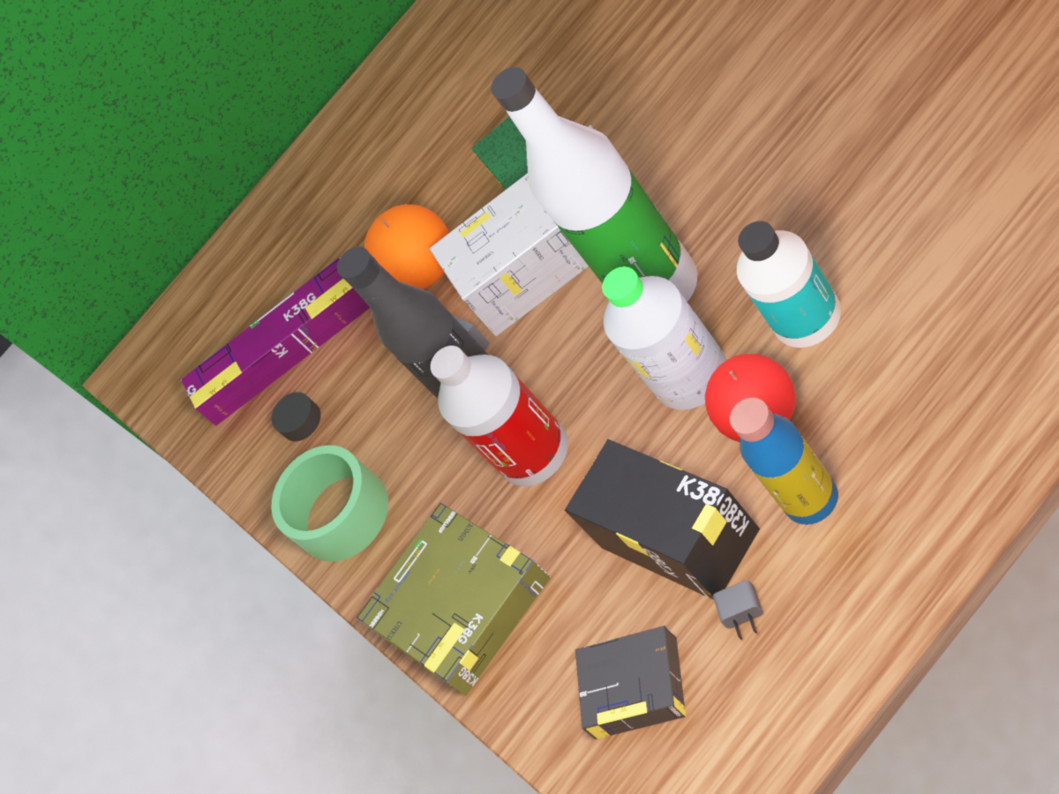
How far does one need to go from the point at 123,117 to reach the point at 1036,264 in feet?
2.927

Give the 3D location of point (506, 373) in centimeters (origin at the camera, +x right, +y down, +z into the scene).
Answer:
(-1.9, -1.9, 157.5)

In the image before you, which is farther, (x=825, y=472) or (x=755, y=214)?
(x=755, y=214)

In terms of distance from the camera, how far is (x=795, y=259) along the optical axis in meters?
1.527

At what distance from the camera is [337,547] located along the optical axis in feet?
5.539

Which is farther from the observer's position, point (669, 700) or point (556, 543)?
point (556, 543)

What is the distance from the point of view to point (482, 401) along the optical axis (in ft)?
5.119

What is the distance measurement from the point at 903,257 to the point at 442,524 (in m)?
0.448

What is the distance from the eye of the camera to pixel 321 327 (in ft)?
5.999

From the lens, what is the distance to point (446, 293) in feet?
5.925

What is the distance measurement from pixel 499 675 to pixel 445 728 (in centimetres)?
76.8

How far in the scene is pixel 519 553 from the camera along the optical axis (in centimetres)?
158.4

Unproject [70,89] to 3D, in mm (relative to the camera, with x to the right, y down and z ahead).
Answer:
(-439, -294, 1830)

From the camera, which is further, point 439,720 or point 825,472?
point 439,720

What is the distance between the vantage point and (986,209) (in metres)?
1.586

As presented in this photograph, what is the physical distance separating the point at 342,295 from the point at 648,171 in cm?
31.1

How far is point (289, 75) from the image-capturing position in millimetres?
1994
